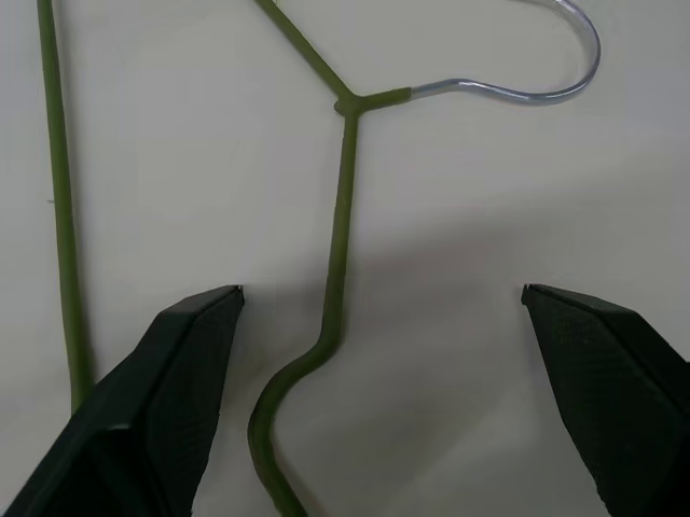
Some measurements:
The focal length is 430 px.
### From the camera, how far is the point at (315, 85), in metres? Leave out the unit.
0.126

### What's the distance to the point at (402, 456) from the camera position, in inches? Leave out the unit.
3.6

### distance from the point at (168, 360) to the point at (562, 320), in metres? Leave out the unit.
0.074

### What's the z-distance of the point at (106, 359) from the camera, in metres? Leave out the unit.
0.096

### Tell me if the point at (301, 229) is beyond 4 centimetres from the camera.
Yep

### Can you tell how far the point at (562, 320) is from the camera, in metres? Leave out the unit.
0.086

